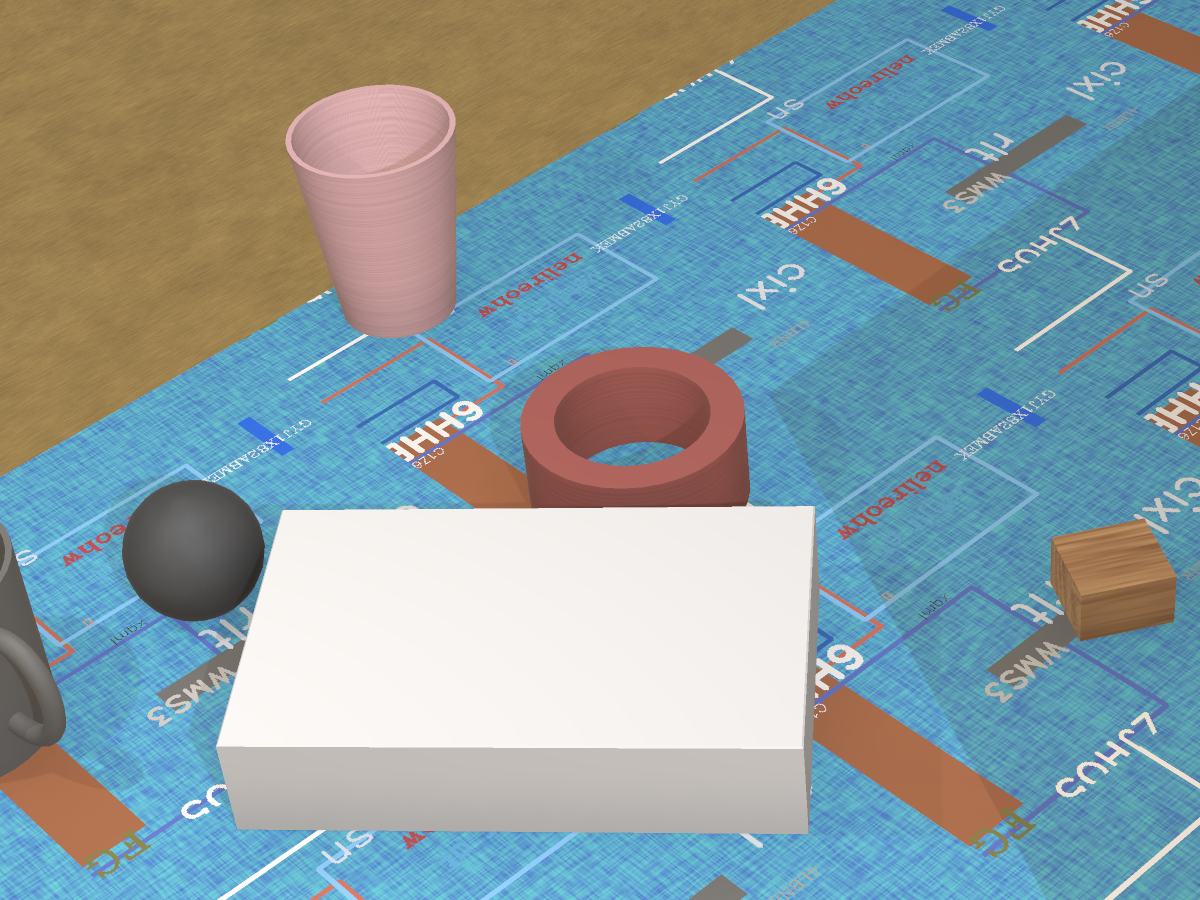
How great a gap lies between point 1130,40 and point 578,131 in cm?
170.5

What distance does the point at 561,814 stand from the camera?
1135 mm

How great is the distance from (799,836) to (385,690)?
188 mm

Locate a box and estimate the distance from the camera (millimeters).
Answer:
(530, 672), 1144 millimeters

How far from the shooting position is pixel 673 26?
343.0 centimetres

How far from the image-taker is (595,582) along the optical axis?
46.64 inches

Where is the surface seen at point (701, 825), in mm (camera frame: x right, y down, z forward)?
(43, 160, 1131)

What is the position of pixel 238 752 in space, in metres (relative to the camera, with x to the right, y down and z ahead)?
(-0.153, 0.128, 1.129)

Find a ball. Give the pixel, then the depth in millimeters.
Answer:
(193, 550), 1224 millimeters

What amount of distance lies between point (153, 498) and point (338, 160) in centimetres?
26.6

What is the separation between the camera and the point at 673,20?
3.442m

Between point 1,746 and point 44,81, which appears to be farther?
point 44,81

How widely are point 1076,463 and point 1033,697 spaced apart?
0.163 meters

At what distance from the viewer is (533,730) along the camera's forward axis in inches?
43.97

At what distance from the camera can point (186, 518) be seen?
4.029ft

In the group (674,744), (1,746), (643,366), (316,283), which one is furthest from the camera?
(316,283)

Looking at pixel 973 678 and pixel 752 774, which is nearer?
pixel 752 774

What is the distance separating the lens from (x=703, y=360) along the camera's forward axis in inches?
51.61

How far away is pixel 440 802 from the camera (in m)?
1.137
